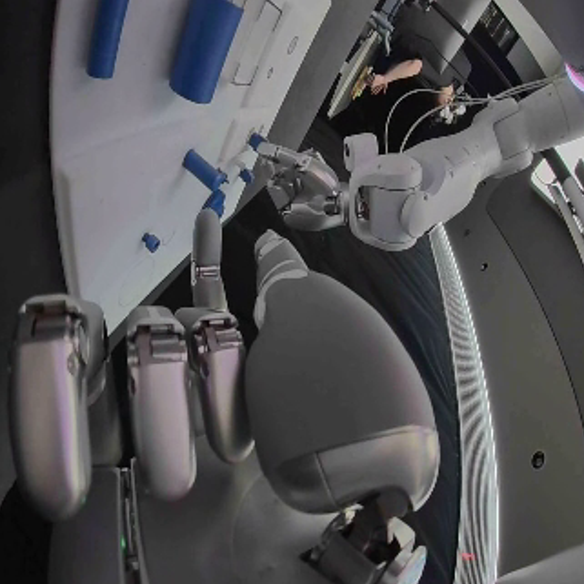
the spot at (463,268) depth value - 246.1 centimeters
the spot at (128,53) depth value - 9.0 centimeters
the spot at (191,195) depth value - 25.3 centimeters
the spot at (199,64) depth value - 11.9 centimeters
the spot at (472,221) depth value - 242.8 centimeters
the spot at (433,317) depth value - 202.0 centimeters
